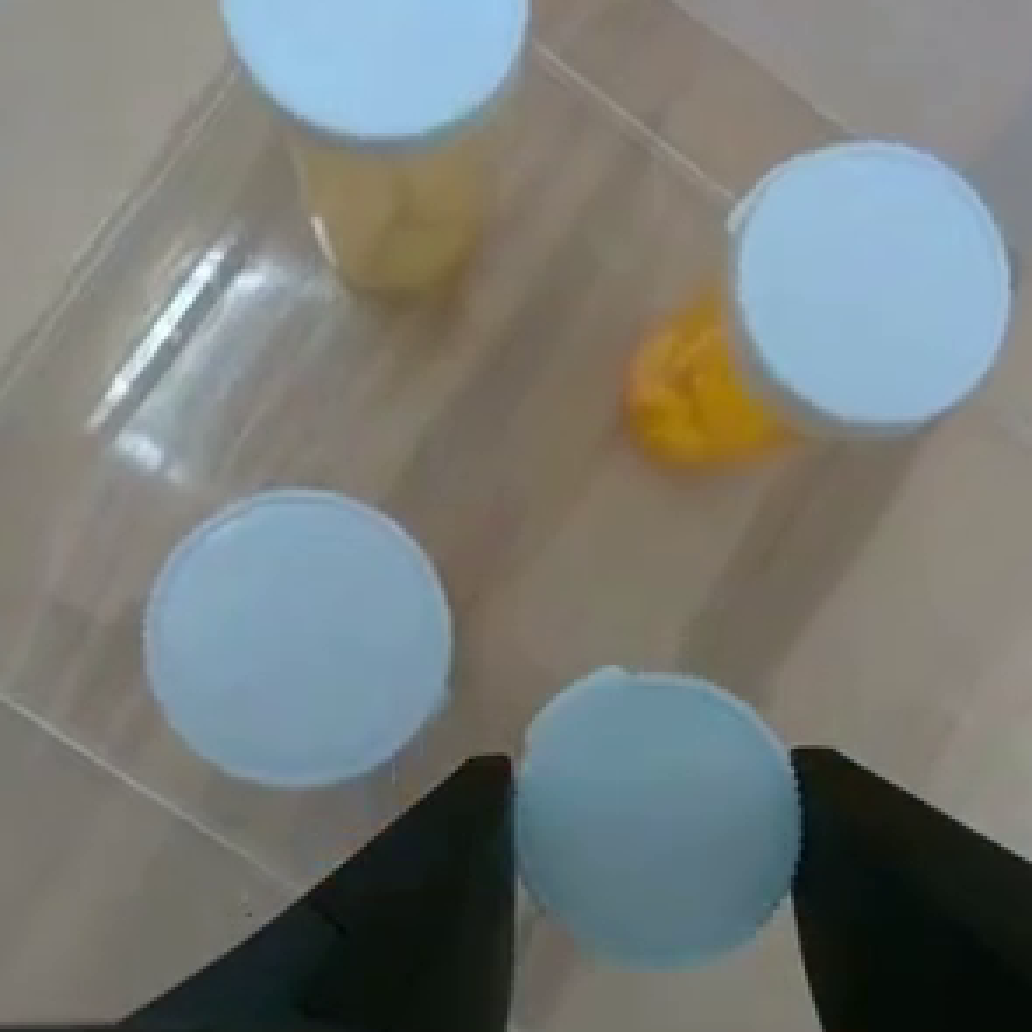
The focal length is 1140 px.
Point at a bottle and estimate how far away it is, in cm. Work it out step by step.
Pixel: (652, 816)
Edges: (657, 673), (657, 967)
Size in the image = 967 - 673 = 294 px
True size ≈ 2.5 cm
Depth = focal length · true size / size in the image = 1140 · 2.5 / 294 = 9.7 cm
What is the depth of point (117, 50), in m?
0.155
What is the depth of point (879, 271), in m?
0.104
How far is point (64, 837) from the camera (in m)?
0.160
